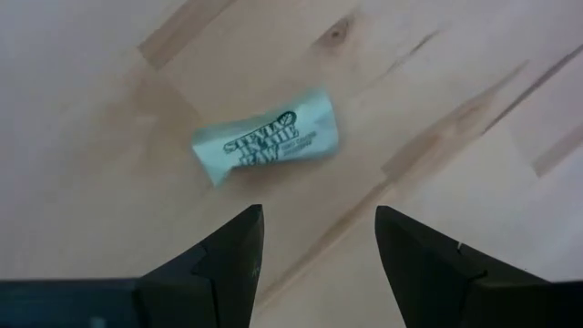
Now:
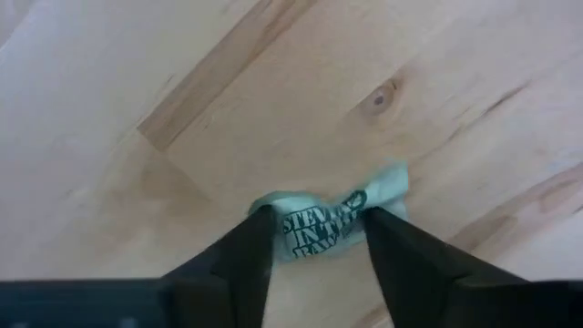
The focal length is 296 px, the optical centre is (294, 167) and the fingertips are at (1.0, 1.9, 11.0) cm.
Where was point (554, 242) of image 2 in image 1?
[463, 164]
